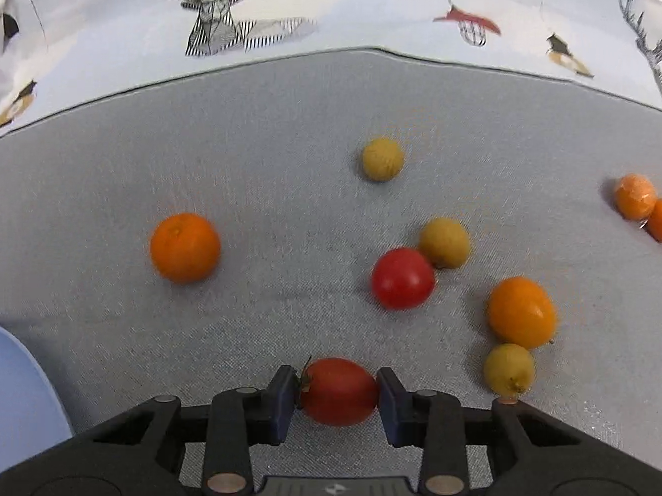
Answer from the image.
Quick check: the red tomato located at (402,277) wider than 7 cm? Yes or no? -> No
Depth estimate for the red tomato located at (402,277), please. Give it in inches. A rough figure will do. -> 7 in
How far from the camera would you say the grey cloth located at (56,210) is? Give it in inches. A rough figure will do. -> 8 in
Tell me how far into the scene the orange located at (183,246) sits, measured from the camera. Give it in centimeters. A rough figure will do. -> 17 cm
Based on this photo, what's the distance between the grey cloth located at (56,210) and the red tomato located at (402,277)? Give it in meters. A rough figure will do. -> 0.23 m
